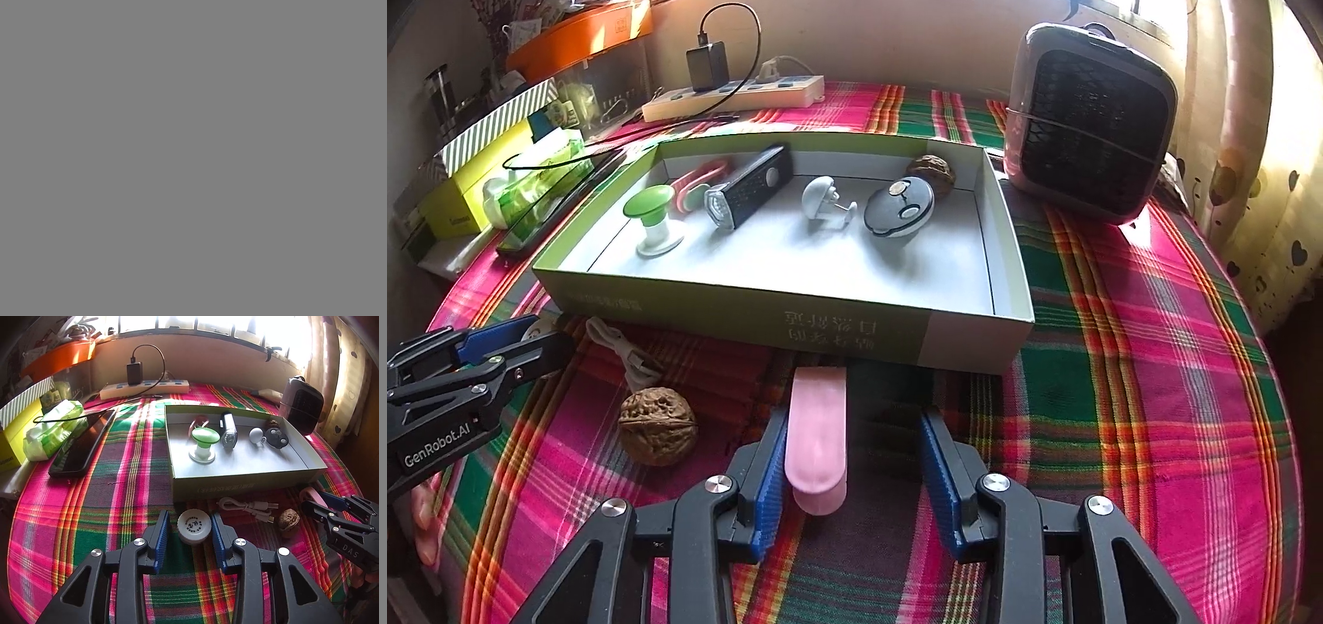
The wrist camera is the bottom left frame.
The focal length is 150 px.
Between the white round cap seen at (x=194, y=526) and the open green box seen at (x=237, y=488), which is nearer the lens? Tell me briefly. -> The white round cap is in front.
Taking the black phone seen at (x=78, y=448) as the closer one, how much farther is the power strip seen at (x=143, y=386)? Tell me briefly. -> Roughly 151 mm farther from the camera.
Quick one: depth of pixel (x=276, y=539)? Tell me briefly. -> 121 mm or so.
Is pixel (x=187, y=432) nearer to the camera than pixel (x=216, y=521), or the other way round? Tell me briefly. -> Pixel (x=216, y=521) is closest.
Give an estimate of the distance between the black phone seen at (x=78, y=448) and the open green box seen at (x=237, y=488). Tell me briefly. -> Approximately 223 mm.
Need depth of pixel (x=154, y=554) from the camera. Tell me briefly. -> Pixel (x=154, y=554) sits about 73 mm away.
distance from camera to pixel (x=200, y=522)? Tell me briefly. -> Maybe 109 mm.
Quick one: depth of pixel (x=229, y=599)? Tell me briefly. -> It's about 84 mm away.
